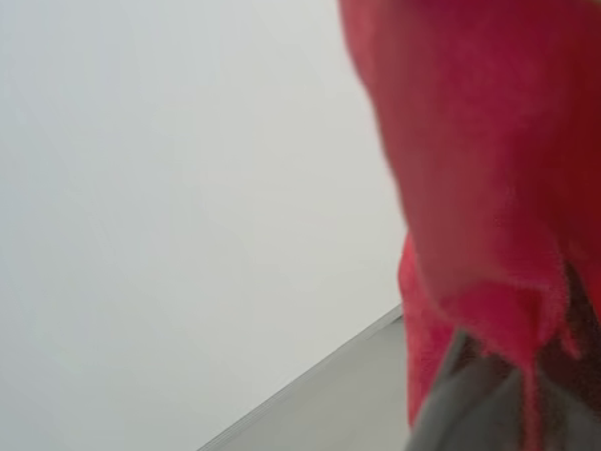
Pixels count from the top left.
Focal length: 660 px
camera range to point [340, 410]: 859 mm.
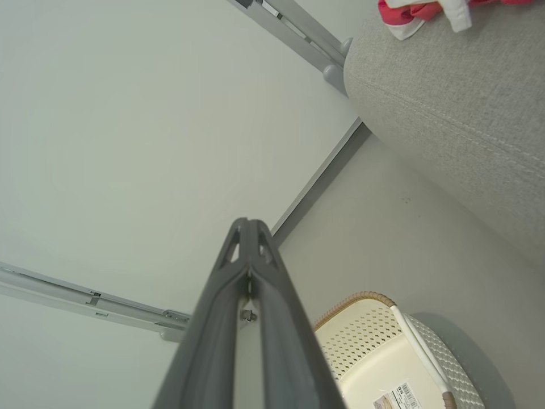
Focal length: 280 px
camera range to point [428, 107]: 264 mm.
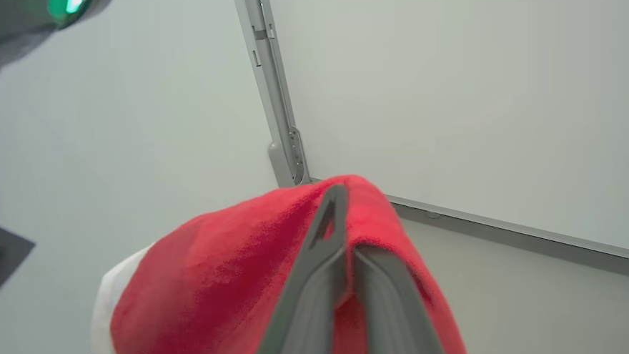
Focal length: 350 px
camera range to point [602, 218]: 591 mm.
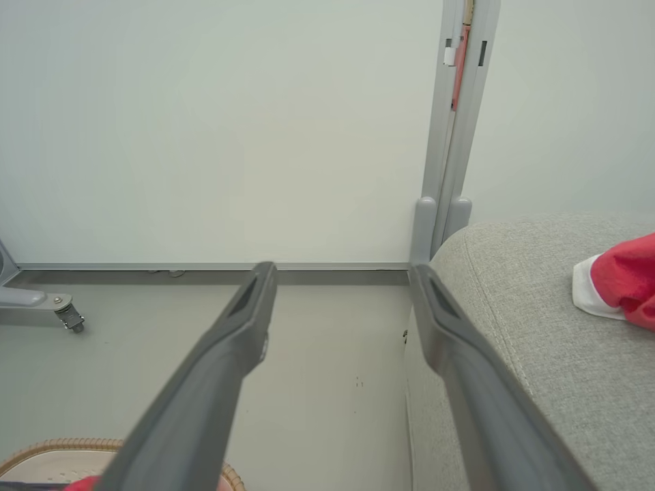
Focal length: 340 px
camera range to point [93, 144]: 613 mm.
